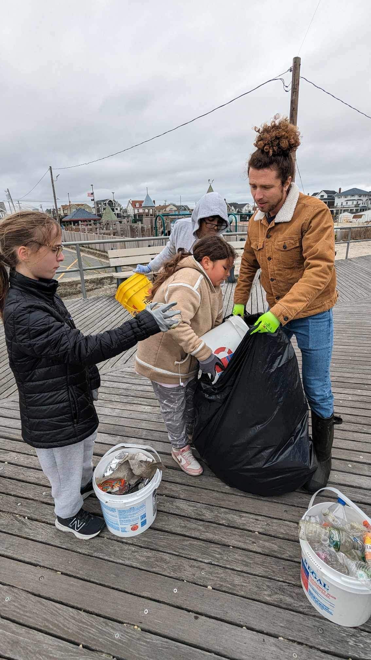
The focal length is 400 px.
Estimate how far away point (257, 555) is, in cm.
158.9
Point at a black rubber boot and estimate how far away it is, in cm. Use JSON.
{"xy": [322, 449], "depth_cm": 189.1}
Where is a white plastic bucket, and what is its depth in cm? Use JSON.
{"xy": [131, 504], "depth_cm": 158.7}
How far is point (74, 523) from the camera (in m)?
1.682
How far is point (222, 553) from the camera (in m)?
1.599
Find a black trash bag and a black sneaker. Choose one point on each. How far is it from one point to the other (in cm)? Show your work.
Black trash bag: pixel (256, 418), depth ≈ 170.9 cm
Black sneaker: pixel (81, 524), depth ≈ 168.7 cm
Offset across the image ≈ 86.9 cm
Depth offset = 170.9 − 168.7 = 2.2 cm
Straight-line distance = √(offset across the image² + depth offset²) = √(86.9² + 2.2²) = 86.9 cm
